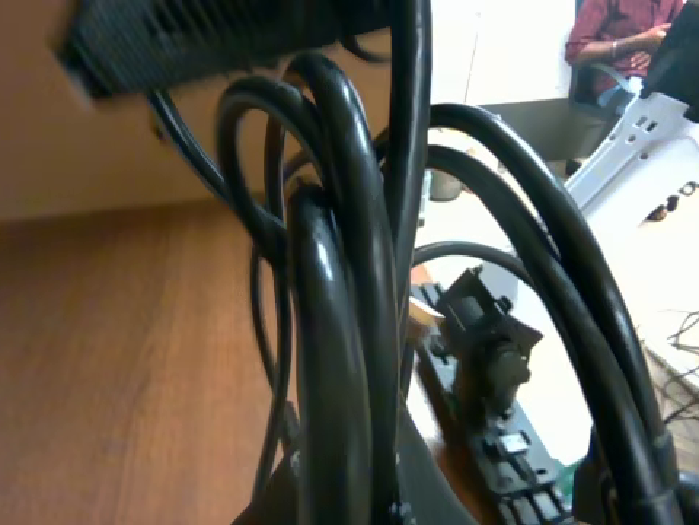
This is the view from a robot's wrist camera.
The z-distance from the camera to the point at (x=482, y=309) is 392 millimetres.
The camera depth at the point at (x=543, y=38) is 2346 millimetres.
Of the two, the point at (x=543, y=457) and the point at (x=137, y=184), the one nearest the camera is the point at (x=543, y=457).
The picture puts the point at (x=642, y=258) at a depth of 1953 millimetres.
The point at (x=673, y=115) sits 317 millimetres from the camera.
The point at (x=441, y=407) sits 510 millimetres from the camera.
